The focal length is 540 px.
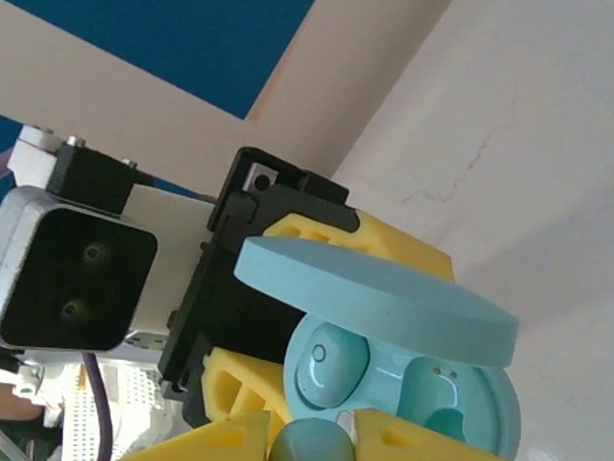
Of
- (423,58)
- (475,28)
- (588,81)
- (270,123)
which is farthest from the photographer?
(270,123)

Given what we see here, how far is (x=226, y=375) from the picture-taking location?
0.523 feet

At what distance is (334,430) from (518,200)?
1.464ft

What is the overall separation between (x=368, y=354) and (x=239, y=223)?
0.242 feet

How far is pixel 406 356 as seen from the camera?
0.109m

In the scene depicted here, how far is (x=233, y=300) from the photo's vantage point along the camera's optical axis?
18.1 centimetres

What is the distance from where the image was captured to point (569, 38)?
0.499 metres

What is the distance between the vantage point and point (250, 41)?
2.186 feet

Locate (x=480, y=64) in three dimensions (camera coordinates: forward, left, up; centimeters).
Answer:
(58.2, -18.7, 17.8)

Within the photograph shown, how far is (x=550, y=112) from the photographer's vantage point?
0.490 m

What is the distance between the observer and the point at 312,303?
9.3 centimetres

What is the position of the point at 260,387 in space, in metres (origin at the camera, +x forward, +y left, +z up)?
(0.148, 0.013, -0.044)

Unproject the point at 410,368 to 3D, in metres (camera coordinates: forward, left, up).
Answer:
(0.109, -0.021, -0.028)

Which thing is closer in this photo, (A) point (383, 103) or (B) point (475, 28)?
(B) point (475, 28)

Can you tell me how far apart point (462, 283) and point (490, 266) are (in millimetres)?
32

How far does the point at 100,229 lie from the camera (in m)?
0.151

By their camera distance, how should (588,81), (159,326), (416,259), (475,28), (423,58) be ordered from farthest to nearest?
(423,58) > (475,28) > (588,81) > (159,326) > (416,259)

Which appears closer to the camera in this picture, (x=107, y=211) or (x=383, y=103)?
(x=107, y=211)

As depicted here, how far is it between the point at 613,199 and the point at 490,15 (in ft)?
0.919

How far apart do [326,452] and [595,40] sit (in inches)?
20.16

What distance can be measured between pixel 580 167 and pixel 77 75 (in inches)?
21.32

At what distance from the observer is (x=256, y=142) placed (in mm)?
745
